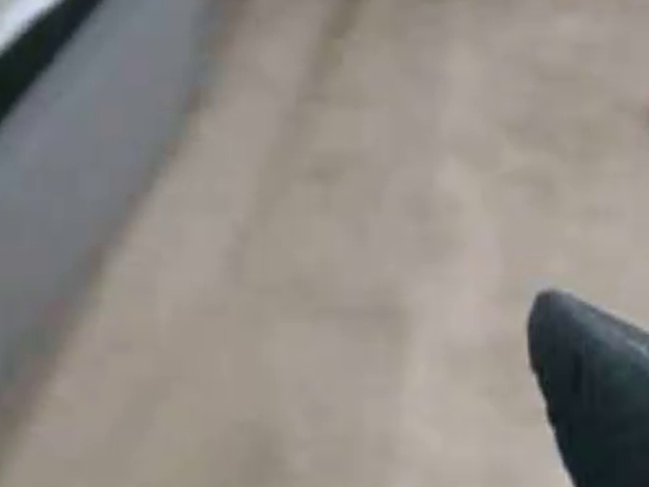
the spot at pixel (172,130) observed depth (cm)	99.4
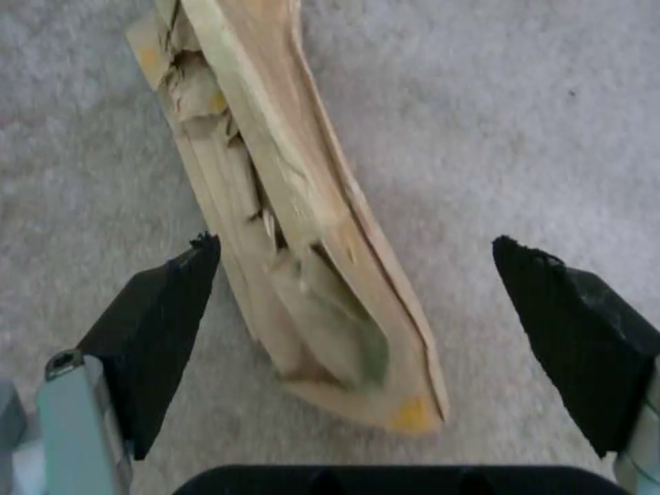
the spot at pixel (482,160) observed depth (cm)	16.9
